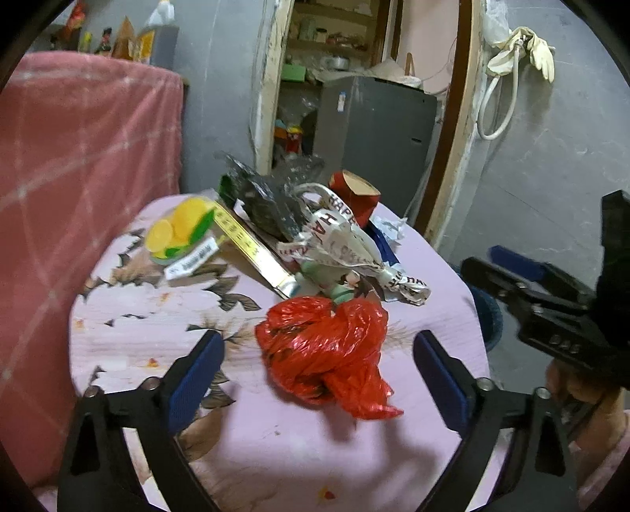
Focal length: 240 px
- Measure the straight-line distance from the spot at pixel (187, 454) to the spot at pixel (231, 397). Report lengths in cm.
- ~5.2 cm
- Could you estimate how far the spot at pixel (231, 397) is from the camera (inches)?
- Approximately 5.3 in.
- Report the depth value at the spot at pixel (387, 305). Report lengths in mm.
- 213 mm from the camera.
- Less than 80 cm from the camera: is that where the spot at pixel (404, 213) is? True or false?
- False
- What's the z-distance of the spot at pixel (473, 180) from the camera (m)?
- Maybe 0.781 m.
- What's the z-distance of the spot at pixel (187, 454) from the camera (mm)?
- I'd estimate 95 mm.
